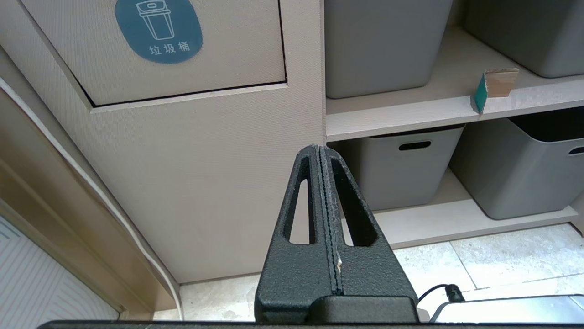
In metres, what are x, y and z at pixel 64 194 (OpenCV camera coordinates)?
(-0.387, 0.044, 0.499)

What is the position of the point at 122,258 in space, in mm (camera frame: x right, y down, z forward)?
(-373, 198, 646)

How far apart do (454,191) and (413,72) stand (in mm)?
486

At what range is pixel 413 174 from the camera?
78.3cm

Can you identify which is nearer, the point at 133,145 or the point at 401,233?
the point at 133,145

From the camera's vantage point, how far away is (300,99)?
46.6 cm

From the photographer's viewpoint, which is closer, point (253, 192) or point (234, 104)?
point (234, 104)

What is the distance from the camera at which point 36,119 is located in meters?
0.40

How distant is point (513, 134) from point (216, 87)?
67.5cm

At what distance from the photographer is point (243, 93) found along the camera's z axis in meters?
0.45

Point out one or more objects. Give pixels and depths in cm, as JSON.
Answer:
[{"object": "built-in trash bin", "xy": [219, 46], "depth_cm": 40.6}, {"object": "pale tiled floor", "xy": [456, 265], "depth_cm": 79.1}, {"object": "blue oval sticker", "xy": [159, 29], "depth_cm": 38.0}]

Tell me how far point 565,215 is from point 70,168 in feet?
3.91

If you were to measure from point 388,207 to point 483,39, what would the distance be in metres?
0.51

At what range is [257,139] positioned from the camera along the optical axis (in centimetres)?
50.9

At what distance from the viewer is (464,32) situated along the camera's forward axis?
80.8 centimetres

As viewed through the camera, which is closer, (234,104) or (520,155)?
(234,104)

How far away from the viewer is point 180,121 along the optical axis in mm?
467

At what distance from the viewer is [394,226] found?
84.8 centimetres
